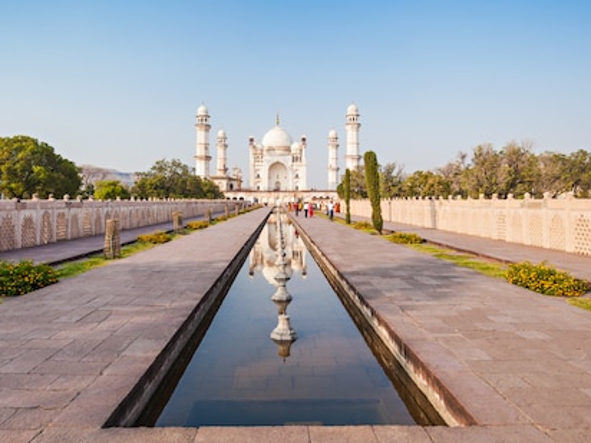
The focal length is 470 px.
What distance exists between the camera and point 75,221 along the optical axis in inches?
666

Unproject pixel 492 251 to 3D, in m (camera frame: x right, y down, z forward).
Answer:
(5.22, 0.78, 12.85)

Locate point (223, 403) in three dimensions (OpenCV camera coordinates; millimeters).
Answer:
(-589, 1460, 3890)

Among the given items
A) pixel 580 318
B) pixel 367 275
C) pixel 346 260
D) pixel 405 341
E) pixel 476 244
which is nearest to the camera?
pixel 405 341

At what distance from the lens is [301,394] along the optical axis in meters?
4.04

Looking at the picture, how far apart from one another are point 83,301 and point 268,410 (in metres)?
3.66

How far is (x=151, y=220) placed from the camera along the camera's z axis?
26429 mm

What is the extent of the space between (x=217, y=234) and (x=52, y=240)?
5914mm

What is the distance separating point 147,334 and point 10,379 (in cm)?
135

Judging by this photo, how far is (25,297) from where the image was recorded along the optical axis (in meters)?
6.67

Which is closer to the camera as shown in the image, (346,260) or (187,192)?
(346,260)

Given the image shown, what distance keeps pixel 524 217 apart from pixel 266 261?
27.4 ft

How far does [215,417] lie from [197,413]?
17cm

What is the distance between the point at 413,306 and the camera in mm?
6117

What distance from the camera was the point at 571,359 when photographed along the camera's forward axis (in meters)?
4.12

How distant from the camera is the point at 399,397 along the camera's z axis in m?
4.05

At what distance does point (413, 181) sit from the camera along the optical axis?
178 ft

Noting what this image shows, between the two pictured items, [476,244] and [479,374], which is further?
[476,244]

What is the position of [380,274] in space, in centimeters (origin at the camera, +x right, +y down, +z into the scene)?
(154, 95, 876)

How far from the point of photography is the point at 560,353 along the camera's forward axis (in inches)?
168

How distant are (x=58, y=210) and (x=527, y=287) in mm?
14114

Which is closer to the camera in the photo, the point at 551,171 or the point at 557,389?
the point at 557,389

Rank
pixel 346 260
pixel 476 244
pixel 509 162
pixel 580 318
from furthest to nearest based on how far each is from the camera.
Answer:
1. pixel 509 162
2. pixel 476 244
3. pixel 346 260
4. pixel 580 318
